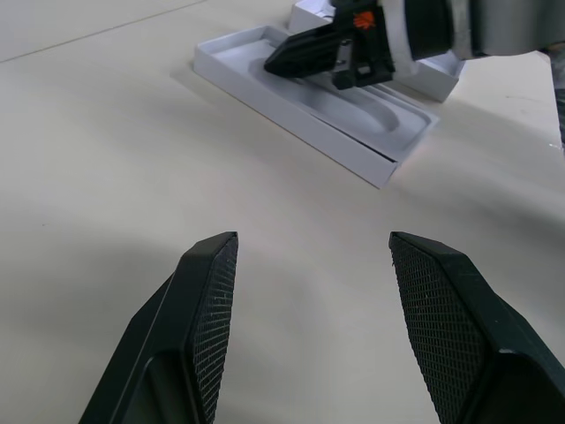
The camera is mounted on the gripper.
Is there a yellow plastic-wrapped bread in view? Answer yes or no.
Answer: no
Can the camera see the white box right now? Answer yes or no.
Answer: yes
